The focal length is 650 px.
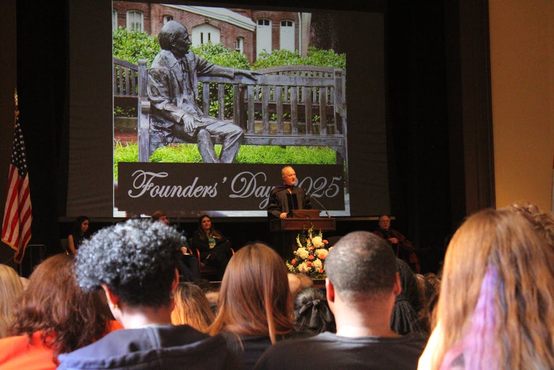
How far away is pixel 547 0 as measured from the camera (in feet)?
28.4

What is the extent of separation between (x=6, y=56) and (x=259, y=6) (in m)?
3.76

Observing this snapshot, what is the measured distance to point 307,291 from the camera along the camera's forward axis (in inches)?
117

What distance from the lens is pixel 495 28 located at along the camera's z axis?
28.9ft

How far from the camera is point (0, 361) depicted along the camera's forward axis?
188 cm

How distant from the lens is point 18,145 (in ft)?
25.3

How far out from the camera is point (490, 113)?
8758mm

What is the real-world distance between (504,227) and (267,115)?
28.9ft

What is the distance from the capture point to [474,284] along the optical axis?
1282mm

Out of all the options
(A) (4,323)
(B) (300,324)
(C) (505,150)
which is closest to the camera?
(A) (4,323)

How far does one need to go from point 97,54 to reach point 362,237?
27.7 ft

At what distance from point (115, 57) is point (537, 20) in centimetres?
587

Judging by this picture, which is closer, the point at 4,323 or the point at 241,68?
the point at 4,323

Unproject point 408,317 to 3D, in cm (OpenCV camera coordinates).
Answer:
(55, 55, 274)

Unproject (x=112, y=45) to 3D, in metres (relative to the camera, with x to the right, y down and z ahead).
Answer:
(-2.38, -2.02, 9.48)

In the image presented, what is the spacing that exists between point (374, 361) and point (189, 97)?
8.45m

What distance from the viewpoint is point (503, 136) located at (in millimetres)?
8695

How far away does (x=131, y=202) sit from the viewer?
30.8ft

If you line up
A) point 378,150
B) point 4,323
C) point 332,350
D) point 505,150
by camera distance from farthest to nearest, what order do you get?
point 378,150, point 505,150, point 4,323, point 332,350

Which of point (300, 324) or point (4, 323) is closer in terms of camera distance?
point (4, 323)

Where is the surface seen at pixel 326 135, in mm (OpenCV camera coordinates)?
(760, -764, 10141)

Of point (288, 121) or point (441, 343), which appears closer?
point (441, 343)

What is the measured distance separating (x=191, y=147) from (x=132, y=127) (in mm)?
905
